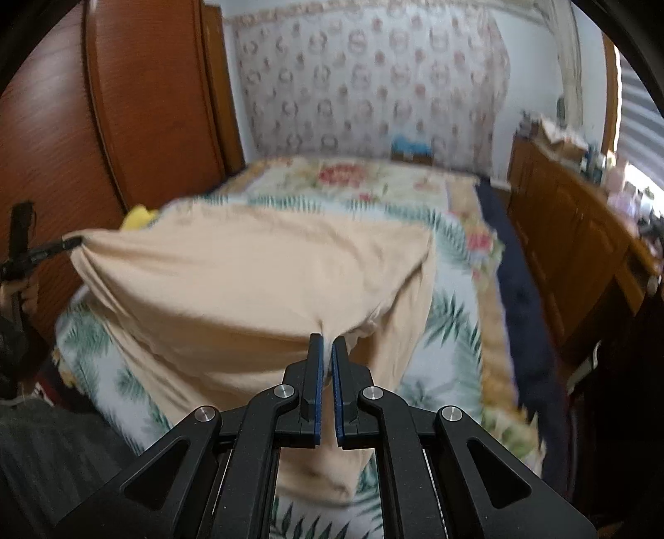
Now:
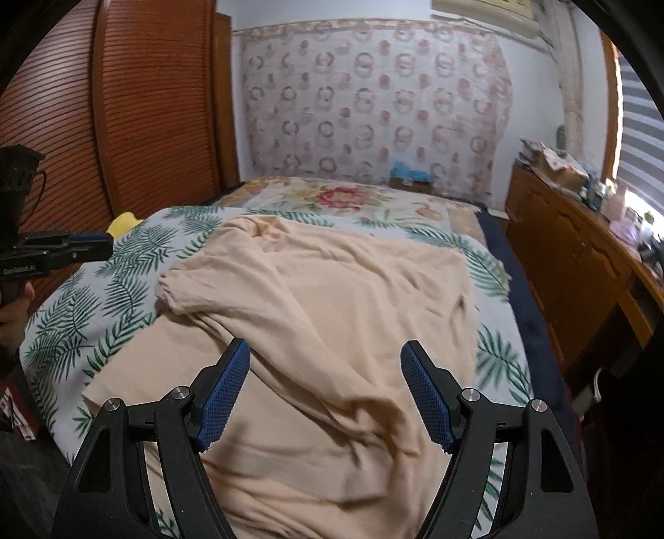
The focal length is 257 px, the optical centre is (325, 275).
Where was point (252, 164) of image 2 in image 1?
[255, 146]
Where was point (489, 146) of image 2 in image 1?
[488, 118]
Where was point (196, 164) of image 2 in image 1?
[199, 153]
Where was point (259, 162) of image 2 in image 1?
[262, 143]
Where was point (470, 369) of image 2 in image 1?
[419, 329]
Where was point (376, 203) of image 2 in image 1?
[375, 179]
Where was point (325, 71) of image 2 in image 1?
[320, 52]
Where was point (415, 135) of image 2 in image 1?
[413, 109]
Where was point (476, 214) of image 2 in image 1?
[475, 186]
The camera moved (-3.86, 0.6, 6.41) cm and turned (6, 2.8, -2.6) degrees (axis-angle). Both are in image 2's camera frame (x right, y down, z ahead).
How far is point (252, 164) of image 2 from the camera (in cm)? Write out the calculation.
Match in image 1: (255, 146)
Lens distortion: too large to triangulate
Estimated depth ≈ 219.4 cm
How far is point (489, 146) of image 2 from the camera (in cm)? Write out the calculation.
Match in image 1: (488, 118)
Lens distortion: too large to triangulate
Estimated depth ≈ 149.9 cm
